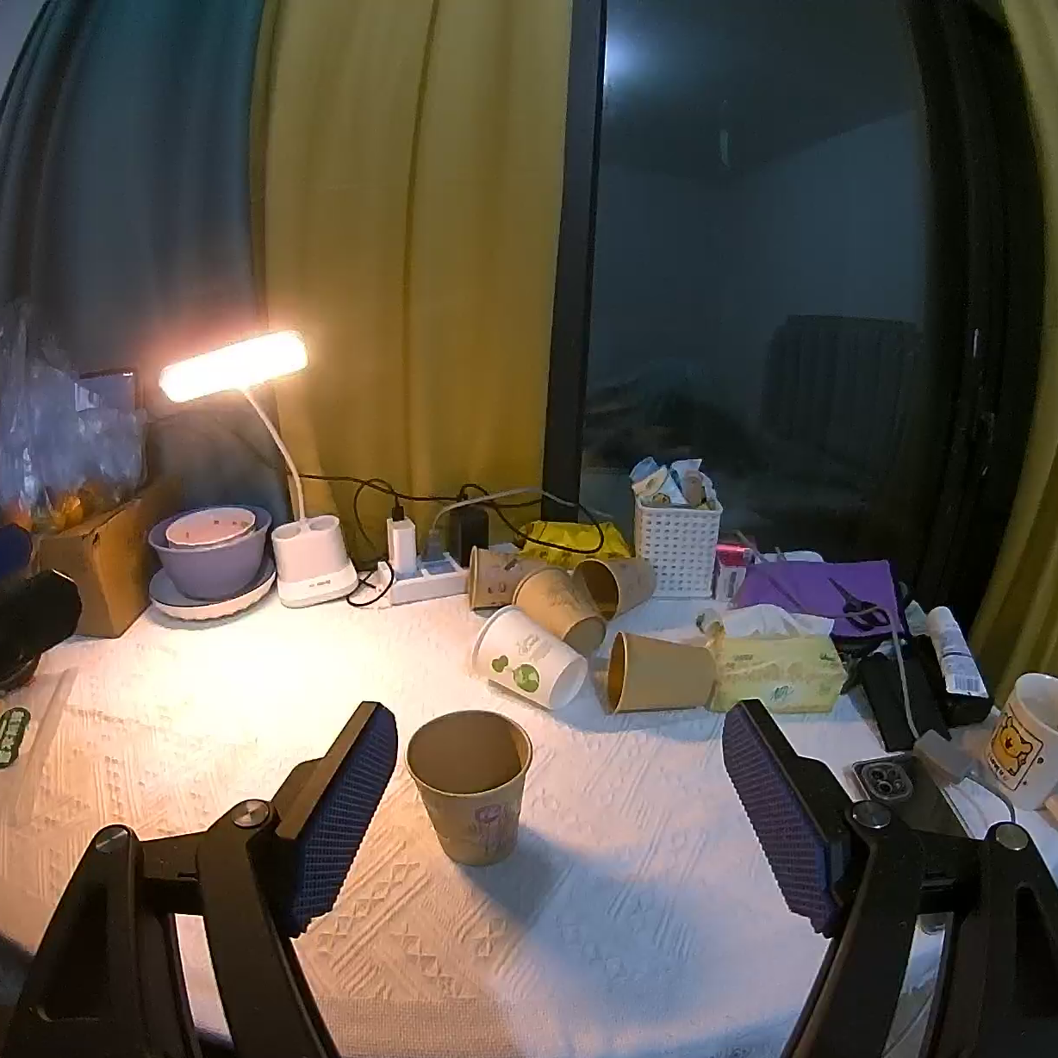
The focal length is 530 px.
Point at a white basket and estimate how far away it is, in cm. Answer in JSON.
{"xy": [675, 538], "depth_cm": 61.6}
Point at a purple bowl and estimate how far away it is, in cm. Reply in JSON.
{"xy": [214, 573], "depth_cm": 51.7}
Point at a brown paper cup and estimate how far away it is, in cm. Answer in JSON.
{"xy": [469, 760], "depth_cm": 31.5}
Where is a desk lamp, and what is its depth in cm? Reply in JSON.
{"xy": [315, 569], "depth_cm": 60.6}
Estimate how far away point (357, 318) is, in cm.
55.2
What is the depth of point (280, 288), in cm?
50.0
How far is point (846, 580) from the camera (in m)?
0.592
